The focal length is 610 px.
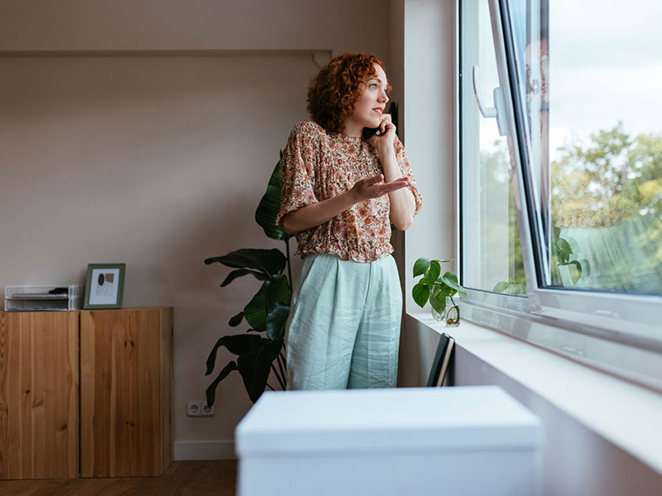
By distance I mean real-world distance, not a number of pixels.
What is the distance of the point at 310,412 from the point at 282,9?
3248 millimetres

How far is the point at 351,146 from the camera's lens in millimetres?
2034

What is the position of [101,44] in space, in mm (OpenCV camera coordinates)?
(-1318, -1170, 3557)

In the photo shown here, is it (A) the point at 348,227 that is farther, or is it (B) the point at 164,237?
(B) the point at 164,237

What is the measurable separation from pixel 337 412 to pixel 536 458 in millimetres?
229

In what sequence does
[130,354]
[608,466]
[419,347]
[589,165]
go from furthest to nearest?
[130,354] > [419,347] > [589,165] > [608,466]

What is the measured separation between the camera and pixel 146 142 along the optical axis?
3672 millimetres

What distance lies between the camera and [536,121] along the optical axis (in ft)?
5.44

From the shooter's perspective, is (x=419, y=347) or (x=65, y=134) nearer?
(x=419, y=347)

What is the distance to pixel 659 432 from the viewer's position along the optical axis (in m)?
0.74

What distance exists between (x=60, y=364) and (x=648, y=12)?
3.21 m

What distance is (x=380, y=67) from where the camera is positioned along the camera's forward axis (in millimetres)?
2067

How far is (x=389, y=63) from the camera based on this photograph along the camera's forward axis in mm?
3477

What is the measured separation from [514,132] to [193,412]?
263 cm

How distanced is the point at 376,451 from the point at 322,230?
1.33m

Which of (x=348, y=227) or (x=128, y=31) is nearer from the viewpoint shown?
(x=348, y=227)

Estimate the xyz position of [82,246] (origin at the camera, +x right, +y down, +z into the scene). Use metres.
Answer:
(-1.47, -0.01, 3.66)

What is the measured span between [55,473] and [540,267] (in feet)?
9.47

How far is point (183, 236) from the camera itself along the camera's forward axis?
365cm

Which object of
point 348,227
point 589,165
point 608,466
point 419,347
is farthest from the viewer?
point 419,347

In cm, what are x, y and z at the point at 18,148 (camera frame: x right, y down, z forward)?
(-186, -59, 369)

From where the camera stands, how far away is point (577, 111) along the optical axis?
137cm

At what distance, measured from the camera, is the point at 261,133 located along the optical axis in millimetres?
3665
